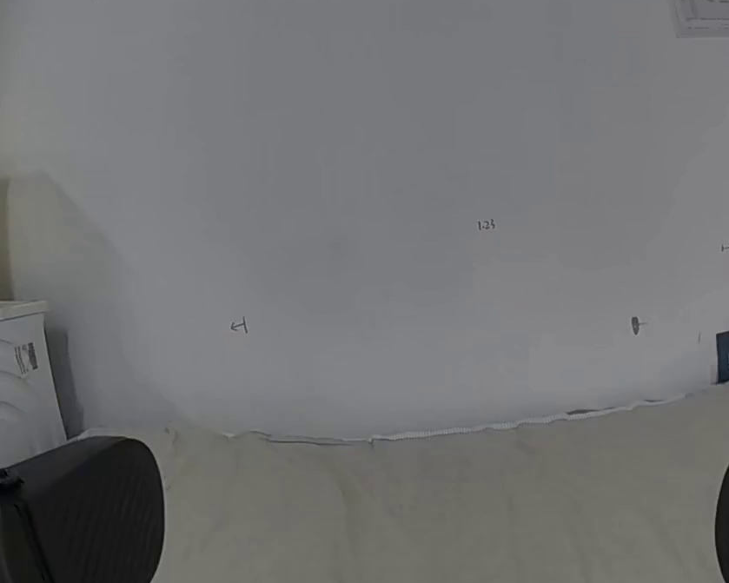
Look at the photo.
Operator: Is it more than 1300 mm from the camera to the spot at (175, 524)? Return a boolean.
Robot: False
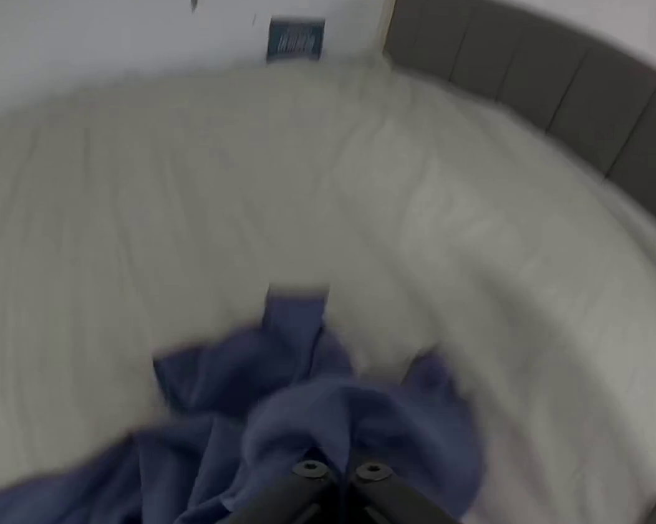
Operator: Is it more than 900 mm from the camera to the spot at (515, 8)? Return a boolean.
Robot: False
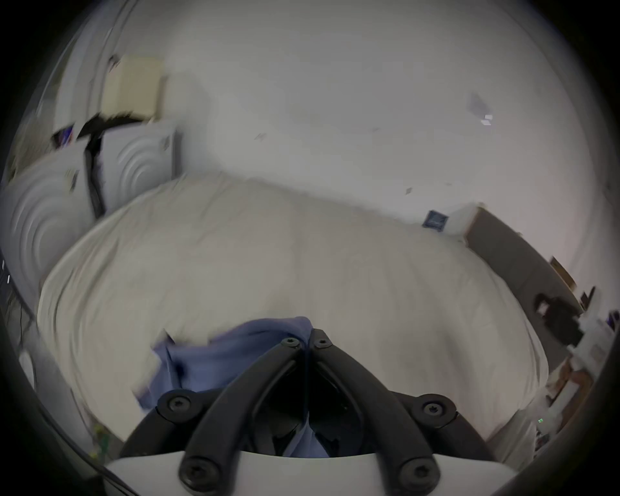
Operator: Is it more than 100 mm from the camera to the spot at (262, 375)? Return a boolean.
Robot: False
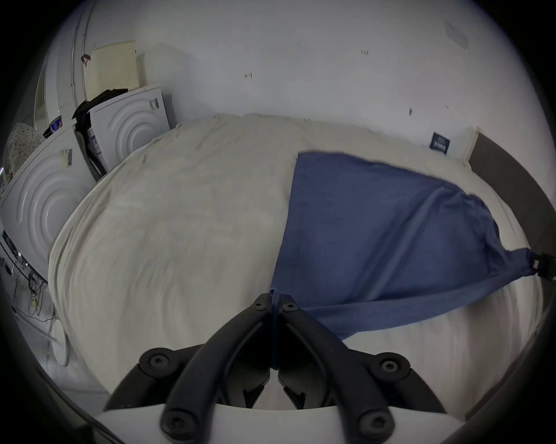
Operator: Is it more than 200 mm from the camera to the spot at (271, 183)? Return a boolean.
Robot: True
